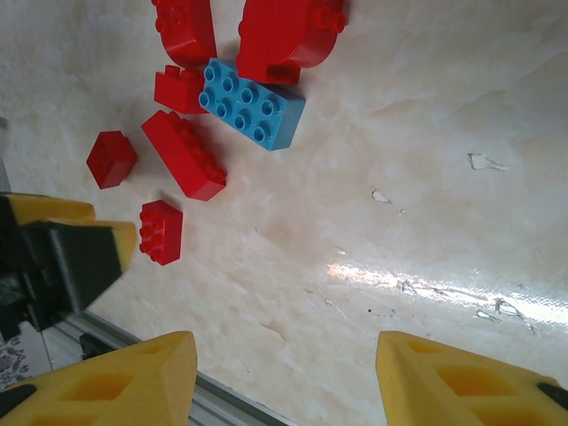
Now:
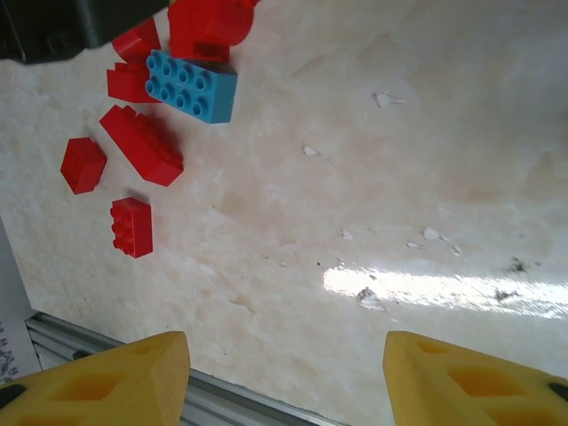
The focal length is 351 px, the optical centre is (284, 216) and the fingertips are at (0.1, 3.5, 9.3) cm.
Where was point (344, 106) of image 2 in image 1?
[431, 158]
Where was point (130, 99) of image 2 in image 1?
[181, 110]
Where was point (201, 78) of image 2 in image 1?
[269, 103]
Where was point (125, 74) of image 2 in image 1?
[177, 81]
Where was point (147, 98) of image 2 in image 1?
[199, 109]
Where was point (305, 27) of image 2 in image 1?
[397, 65]
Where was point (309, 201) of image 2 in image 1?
[369, 247]
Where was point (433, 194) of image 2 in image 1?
[520, 271]
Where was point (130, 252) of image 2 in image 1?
[158, 259]
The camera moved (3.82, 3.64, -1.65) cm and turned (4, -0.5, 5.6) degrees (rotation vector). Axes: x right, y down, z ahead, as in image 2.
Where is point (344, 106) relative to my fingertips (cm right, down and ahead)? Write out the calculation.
Same point in image 1: (431, 158)
Lens distortion: small
With the camera's turn undone = (431, 158) rotated by (-4, 0.5, -5.6) degrees = (428, 169)
Disparity in x = 428 − 344 = 84 px
Pixels from centre = 428 − 284 = 144 px
Depth = (focal length × move right − pixels from centre × move ahead) / disparity = (351 × 3.82 − 144 × (-1.65)) / 84 = (1340.82 − (-237.6)) / 84 = 1578.42 / 84 = 18.8 cm
Right of the camera = (x − centre x) × depth / focal length = (344 − 284) × 18.8 / 351 = 3.2 cm
Down from the camera = (y − centre y) × depth / focal length = (106 − 216) × 18.8 / 351 = -5.9 cm
From the fingertips = (right, down, depth) − fingertips = (3.2, -5.9, 18.8) − (0.1, 3.5, 9.3) = (3.1, -9.4, 9.5) cm
Would the fingertips close on that exact spot? no
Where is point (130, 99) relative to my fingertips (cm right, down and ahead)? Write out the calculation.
Same point in image 1: (181, 110)
Lens distortion: small
With the camera's turn undone = (181, 110) rotated by (-4, 0.5, -5.6) degrees = (178, 147)
Disparity in x = 178 − 130 = 48 px
Pixels from centre = 178 − 284 = -106 px
Depth = (focal length × move right − pixels from centre × move ahead) / disparity = (351 × 3.82 − (-106) × (-1.65)) / 48 = (1340.82 − 174.9) / 48 = 1165.92 / 48 = 24.3 cm
Right of the camera ≈ -10.7 cm
Down from the camera ≈ -8.2 cm
From the fingertips = (right, down, depth) − fingertips = (-10.7, -8.2, 24.3) − (0.1, 3.5, 9.3) = (-10.8, -11.7, 15.0) cm
Would the fingertips close on that exact spot? no
